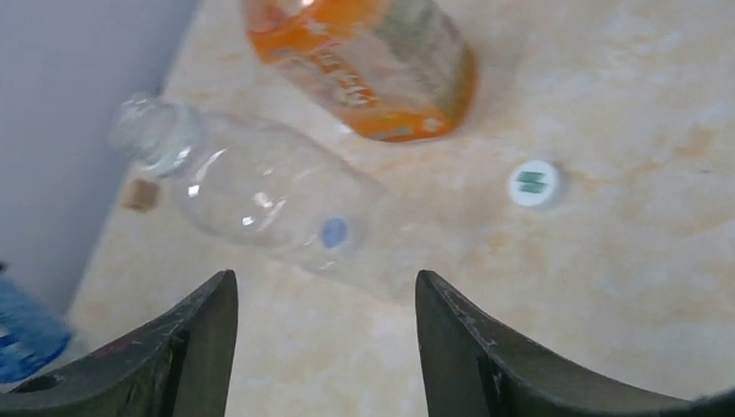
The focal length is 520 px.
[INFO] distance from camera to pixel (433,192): 36.1 cm
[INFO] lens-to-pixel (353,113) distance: 37.1 cm
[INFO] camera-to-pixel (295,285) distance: 41.7 cm
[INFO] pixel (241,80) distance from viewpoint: 59.8 cm
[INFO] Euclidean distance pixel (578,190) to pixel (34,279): 72.0 cm
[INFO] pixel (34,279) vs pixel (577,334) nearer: pixel (577,334)
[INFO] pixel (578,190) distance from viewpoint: 29.6 cm
